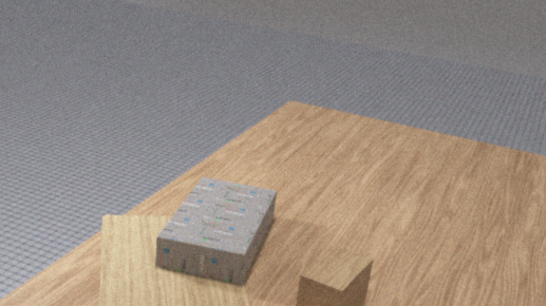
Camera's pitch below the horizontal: 21 degrees
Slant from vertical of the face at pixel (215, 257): 0 degrees
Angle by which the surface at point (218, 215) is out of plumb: 90 degrees
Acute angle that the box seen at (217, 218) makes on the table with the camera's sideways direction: 79 degrees
